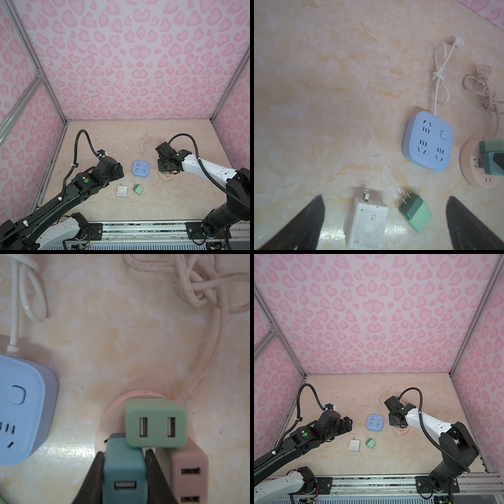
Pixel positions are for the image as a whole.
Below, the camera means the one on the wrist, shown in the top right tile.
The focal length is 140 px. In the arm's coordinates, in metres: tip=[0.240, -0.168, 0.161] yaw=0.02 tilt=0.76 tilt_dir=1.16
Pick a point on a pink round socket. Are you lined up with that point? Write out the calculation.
Pink round socket: at (470, 173)
Where the gripper would land, going straight down: (347, 176)
Gap right in the image ≈ 0.256 m
Gap up in the image ≈ -0.003 m
Image right, in the arm's axes = (cos(yaw), sin(yaw)) = (cos(0.02), sin(0.02)) = (1.000, 0.020)
Image up, in the arm's axes = (-sin(yaw), cos(yaw)) = (-0.020, 1.000)
Move = gap right × image right + gap up × image up = 0.256 × (1.000, 0.020) + (-0.003) × (-0.020, 1.000) = (0.256, 0.002) m
New position = tip + move = (0.240, -0.168) + (0.256, 0.002) = (0.496, -0.166) m
Length of the move = √(0.256² + 0.002²) = 0.256 m
Lined up (within 0.02 m)? 0.256 ≥ 0.02, so no
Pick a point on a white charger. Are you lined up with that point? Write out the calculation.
White charger: at (366, 221)
Where the gripper would land, going straight down: (347, 176)
Gap right in the image ≈ 0.026 m
Gap up in the image ≈ -0.057 m
Image right, in the arm's axes = (cos(yaw), sin(yaw)) = (cos(0.02), sin(0.02)) = (1.000, 0.020)
Image up, in the arm's axes = (-sin(yaw), cos(yaw)) = (-0.020, 1.000)
Move = gap right × image right + gap up × image up = 0.026 × (1.000, 0.020) + (-0.057) × (-0.020, 1.000) = (0.027, -0.056) m
New position = tip + move = (0.240, -0.168) + (0.027, -0.056) = (0.267, -0.224) m
Length of the move = √(0.027² + (-0.056)²) = 0.062 m
Lined up (within 0.02 m)? 0.062 ≥ 0.02, so no
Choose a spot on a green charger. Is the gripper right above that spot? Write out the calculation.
Green charger: at (416, 212)
Where the gripper would land, going straight down: (347, 176)
Gap right in the image ≈ 0.116 m
Gap up in the image ≈ -0.058 m
Image right, in the arm's axes = (cos(yaw), sin(yaw)) = (cos(0.02), sin(0.02)) = (1.000, 0.020)
Image up, in the arm's axes = (-sin(yaw), cos(yaw)) = (-0.020, 1.000)
Move = gap right × image right + gap up × image up = 0.116 × (1.000, 0.020) + (-0.058) × (-0.020, 1.000) = (0.117, -0.056) m
New position = tip + move = (0.240, -0.168) + (0.117, -0.056) = (0.357, -0.224) m
Length of the move = √(0.117² + (-0.056)²) = 0.130 m
Lined up (within 0.02 m)? 0.130 ≥ 0.02, so no
